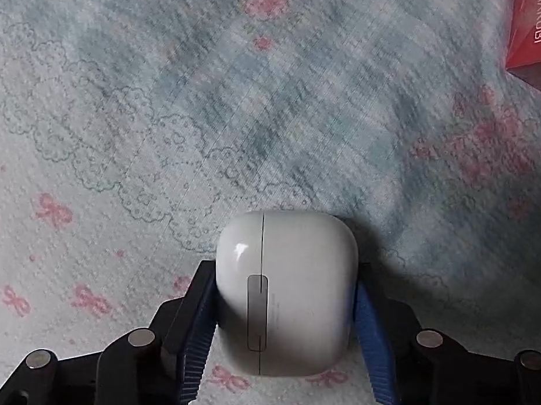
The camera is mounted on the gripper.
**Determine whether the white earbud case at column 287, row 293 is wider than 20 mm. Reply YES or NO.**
YES

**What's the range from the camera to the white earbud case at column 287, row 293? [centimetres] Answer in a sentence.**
The distance from the camera to the white earbud case at column 287, row 293 is 10 cm.

